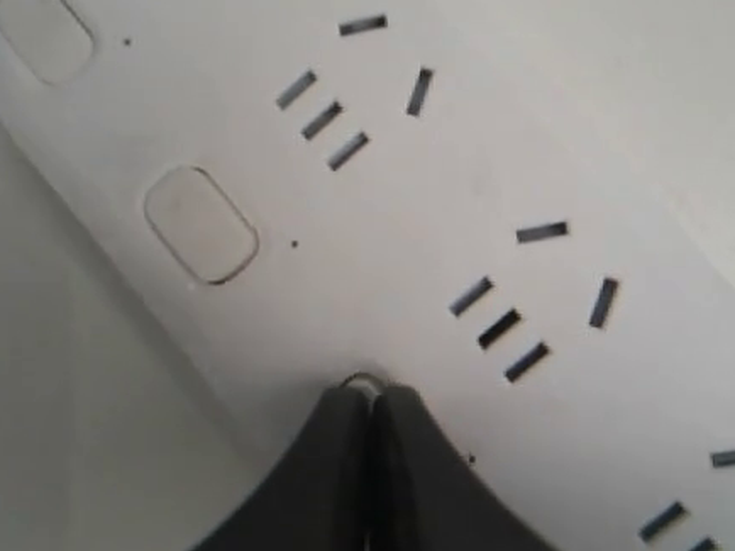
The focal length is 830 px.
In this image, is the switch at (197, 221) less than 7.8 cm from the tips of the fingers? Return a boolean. True
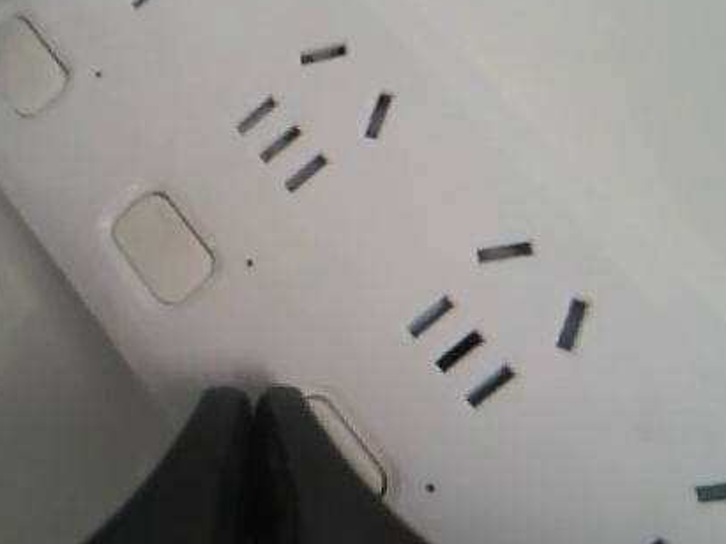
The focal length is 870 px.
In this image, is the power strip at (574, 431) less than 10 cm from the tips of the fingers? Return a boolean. True
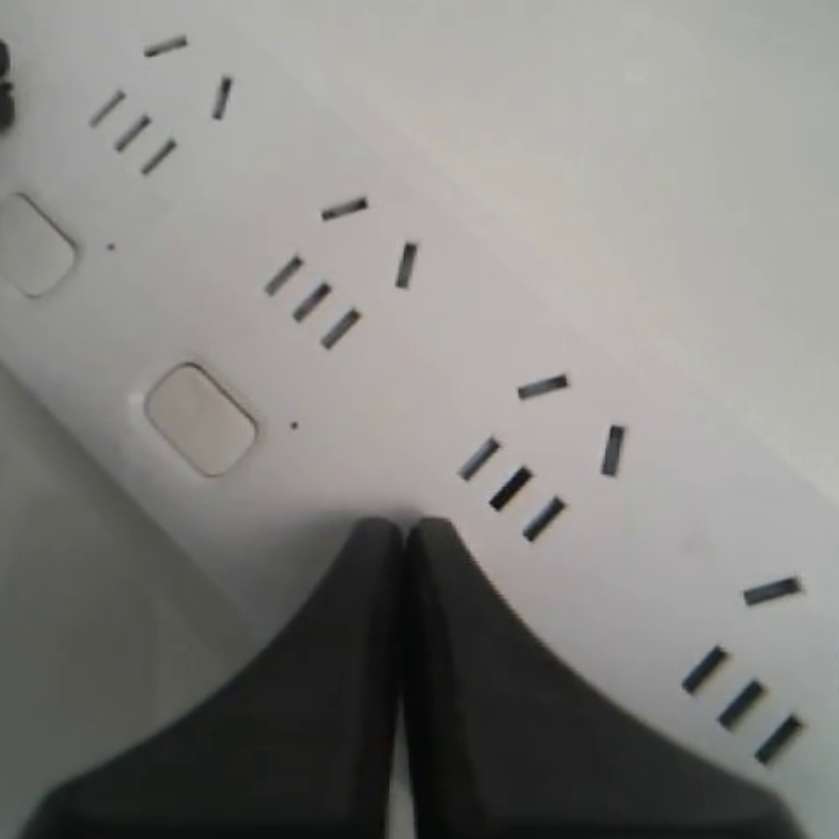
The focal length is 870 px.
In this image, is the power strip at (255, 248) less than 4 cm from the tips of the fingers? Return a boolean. False
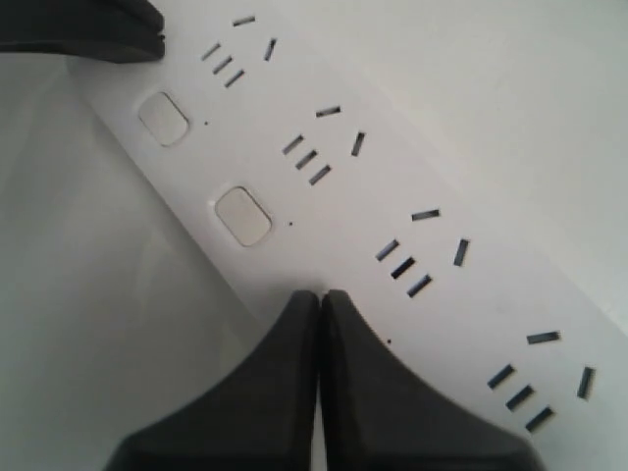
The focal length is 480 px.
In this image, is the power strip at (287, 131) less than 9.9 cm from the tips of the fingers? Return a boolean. True
